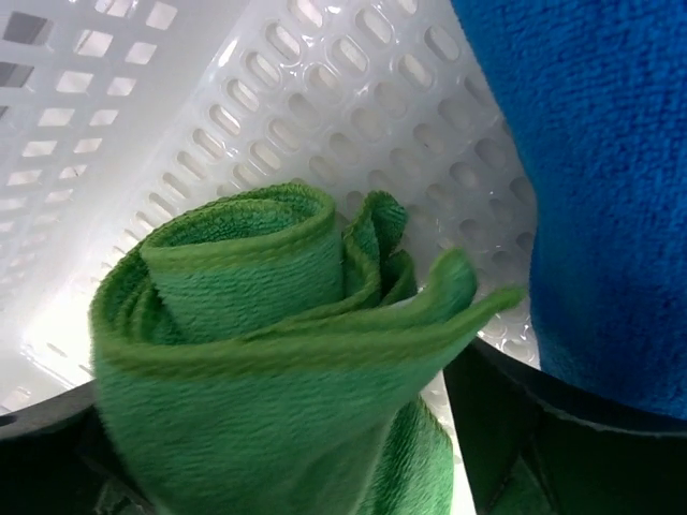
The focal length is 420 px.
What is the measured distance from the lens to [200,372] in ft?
0.231

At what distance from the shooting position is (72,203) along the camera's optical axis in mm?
133

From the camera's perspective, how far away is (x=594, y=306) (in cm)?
8.1

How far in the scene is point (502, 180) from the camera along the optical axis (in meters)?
0.126

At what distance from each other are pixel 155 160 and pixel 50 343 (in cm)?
10.7

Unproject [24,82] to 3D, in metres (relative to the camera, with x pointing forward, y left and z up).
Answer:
(0.086, 0.068, 0.037)

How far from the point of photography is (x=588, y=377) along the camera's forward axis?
9.2cm

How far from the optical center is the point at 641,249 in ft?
0.218

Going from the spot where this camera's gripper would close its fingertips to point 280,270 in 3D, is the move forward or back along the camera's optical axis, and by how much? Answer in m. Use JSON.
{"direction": "back", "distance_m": 0.056}

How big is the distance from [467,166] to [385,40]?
0.043 metres

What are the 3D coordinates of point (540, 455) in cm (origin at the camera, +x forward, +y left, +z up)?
(7.6, -3.5, -3.6)

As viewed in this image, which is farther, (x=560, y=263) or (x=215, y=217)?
(x=215, y=217)

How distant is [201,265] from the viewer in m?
0.089

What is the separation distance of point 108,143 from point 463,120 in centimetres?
10.4

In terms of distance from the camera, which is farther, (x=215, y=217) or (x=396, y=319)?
(x=215, y=217)

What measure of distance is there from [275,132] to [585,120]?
9.0 cm

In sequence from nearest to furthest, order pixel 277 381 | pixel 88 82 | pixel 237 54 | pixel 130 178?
pixel 277 381 < pixel 88 82 < pixel 237 54 < pixel 130 178

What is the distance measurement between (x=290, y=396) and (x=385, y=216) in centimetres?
7.2

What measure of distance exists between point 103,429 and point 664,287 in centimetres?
10.2

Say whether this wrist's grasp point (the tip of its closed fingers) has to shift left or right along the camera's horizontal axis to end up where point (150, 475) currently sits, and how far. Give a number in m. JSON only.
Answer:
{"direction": "left", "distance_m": 0.028}

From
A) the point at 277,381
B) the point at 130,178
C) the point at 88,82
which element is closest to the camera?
the point at 277,381

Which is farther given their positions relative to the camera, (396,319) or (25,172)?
(25,172)

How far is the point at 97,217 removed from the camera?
14.7cm

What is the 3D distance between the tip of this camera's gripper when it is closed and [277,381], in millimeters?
77

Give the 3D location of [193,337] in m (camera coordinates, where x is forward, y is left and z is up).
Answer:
(0.092, 0.035, -0.017)

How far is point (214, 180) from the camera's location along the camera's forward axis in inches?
5.45

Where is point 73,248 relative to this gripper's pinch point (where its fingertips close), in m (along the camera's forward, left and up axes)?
(0.004, 0.094, 0.029)
